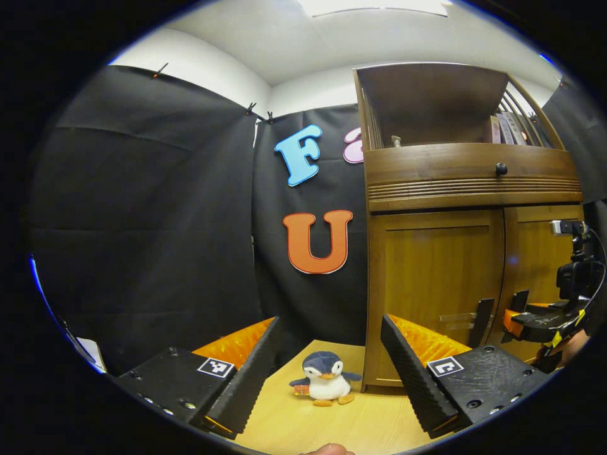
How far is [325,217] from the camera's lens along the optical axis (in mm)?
799

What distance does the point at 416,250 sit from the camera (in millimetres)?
311

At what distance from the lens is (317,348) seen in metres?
0.727

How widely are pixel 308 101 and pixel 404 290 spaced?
1.587 m

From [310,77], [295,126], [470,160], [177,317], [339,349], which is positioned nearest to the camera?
[470,160]

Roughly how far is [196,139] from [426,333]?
919 mm

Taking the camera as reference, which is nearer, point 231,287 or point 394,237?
point 394,237

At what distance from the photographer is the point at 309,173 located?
34.08 inches

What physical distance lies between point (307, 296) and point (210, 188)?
25.38 inches

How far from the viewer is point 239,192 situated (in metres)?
0.833

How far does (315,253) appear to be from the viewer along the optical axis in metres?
0.818

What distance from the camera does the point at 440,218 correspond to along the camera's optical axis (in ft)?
0.944

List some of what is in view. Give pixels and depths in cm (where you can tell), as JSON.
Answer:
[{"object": "brown wooden double-door shoe cabinet", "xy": [471, 189], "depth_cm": 25.8}, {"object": "pale wood floor", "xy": [338, 423]}]

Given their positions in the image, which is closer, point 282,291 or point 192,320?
point 192,320

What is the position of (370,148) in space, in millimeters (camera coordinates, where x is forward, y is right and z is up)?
(414, 147, 209)

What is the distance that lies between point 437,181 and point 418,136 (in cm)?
53.2

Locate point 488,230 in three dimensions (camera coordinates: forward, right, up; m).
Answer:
(0.243, 0.319, -0.005)

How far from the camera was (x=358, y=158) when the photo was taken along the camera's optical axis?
79.9 cm
